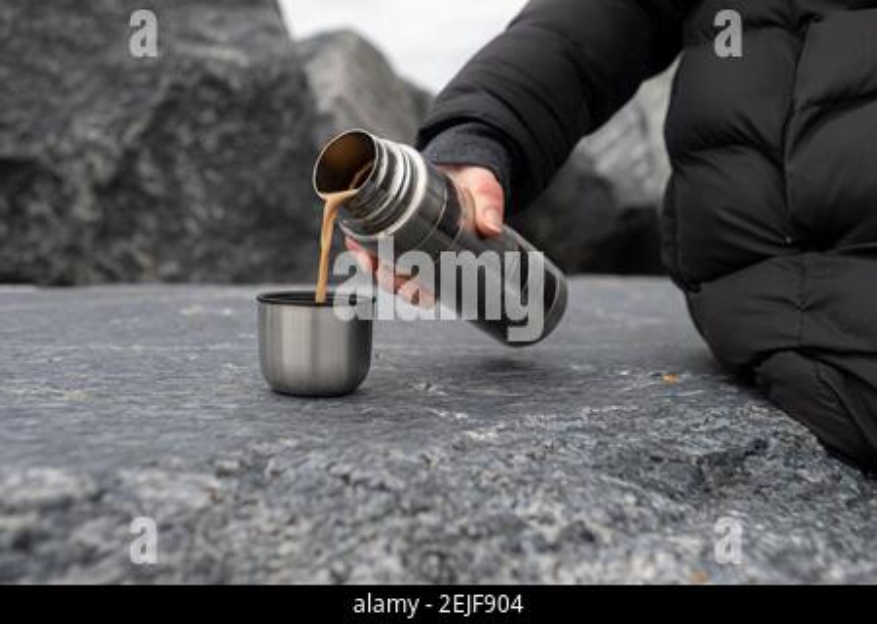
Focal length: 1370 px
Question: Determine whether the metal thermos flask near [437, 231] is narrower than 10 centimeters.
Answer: yep

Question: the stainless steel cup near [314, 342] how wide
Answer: 7.3 centimeters

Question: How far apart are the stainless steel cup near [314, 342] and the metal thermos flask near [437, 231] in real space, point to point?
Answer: 11.4 centimeters

